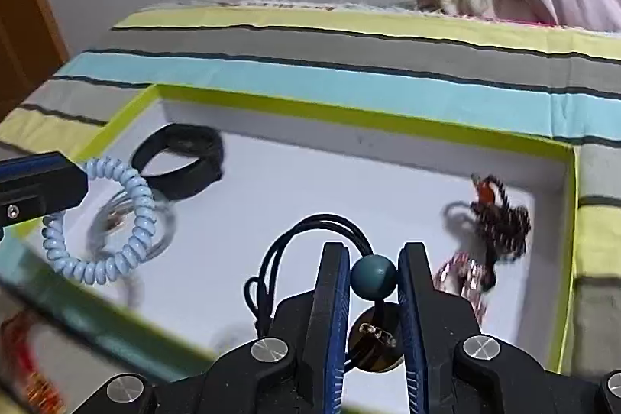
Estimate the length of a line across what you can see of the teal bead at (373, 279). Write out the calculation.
True span ≈ 1.2 cm
Endpoints: (373, 254), (373, 301)
Apparent span = 301 − 254 = 47 px
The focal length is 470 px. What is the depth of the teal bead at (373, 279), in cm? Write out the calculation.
Depth = focal length × true span / apparent span = 470 × 1.2 / 47 = 12.0 cm
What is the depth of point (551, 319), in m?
0.179
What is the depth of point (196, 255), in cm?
23.1
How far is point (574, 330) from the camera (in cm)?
18.1
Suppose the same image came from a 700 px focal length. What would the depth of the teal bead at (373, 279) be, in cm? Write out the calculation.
Depth = focal length × true span / apparent span = 700 × 1.2 / 47 = 17.9 cm
